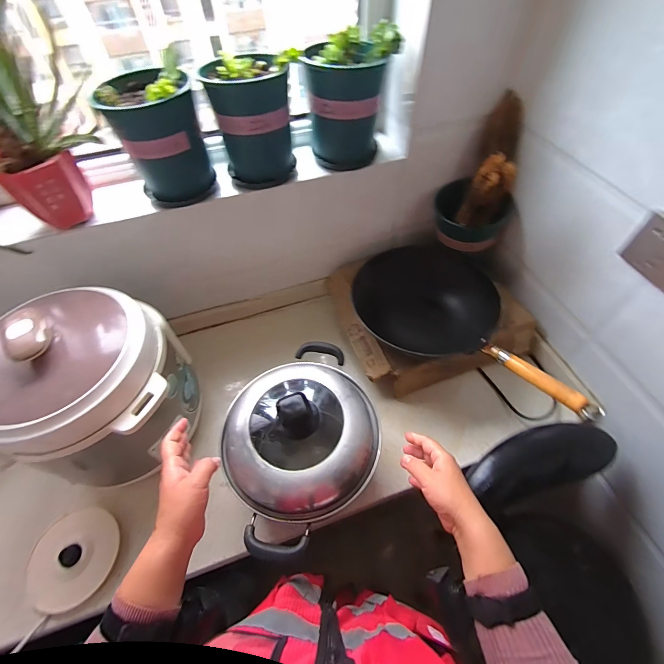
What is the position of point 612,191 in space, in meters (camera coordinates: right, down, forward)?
(0.454, -0.227, 0.557)

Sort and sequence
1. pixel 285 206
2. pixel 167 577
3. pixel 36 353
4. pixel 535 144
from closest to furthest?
pixel 167 577 < pixel 36 353 < pixel 535 144 < pixel 285 206

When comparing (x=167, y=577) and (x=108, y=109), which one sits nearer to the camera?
(x=167, y=577)

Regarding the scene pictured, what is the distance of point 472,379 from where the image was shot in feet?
2.621

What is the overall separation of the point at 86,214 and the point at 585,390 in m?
1.049

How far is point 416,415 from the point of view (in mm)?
758

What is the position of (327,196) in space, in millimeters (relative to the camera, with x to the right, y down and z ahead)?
(-12, -350, 895)

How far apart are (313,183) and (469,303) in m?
0.481

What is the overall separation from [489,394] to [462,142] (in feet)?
1.808

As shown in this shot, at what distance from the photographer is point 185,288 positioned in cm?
86.2

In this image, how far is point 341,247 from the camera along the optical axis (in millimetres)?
973

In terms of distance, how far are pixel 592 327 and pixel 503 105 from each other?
1.537 ft

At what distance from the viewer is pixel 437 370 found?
0.781 meters

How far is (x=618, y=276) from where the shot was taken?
23.26 inches

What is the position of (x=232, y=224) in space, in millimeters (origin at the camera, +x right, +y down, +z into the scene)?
(-250, -271, 869)

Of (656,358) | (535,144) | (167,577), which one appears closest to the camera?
(167,577)

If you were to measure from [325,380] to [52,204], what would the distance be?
0.547 meters

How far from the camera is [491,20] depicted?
1.899 ft

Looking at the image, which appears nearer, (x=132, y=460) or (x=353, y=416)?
(x=353, y=416)

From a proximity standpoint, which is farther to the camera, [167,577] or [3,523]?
[3,523]

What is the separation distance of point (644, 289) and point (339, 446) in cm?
55.0

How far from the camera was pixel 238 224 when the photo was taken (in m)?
0.878

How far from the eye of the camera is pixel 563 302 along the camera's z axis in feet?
2.361
